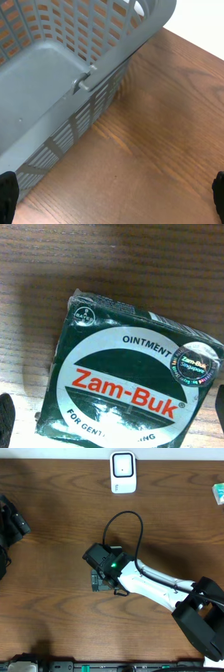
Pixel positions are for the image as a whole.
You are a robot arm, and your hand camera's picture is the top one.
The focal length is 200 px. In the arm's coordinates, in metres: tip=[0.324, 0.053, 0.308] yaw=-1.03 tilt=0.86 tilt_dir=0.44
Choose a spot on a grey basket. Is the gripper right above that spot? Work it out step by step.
Grey basket: pixel (38, 81)
Where the gripper would land: (94, 194)
Offset right in the image ≈ -0.137 m
Offset up in the image ≈ 0.236 m
Image right, in the arm's axes = (cos(yaw), sin(yaw)) = (cos(-1.03), sin(-1.03)) = (0.515, -0.857)
Image up, in the arm's axes = (-sin(yaw), cos(yaw)) = (0.857, 0.515)
Move = offset right · image right + offset up · image up = -0.137 · (0.515, -0.857) + 0.236 · (0.857, 0.515) = (0.132, 0.239) m
New position = tip + move = (0.324, 0.053) + (0.132, 0.239) = (0.456, 0.292) m
Distance to move = √(0.132² + 0.239²) = 0.273 m
Lined up (within 0.02 m)? 0.273 ≥ 0.02, so no
